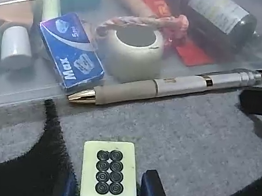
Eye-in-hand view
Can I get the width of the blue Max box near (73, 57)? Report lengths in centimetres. 2.2 cm wide.
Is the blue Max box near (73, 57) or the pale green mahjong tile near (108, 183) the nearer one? I'd say the pale green mahjong tile.
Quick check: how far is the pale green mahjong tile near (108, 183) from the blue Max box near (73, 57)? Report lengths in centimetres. ~6.9 cm
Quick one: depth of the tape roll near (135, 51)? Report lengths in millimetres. 148 mm, roughly.
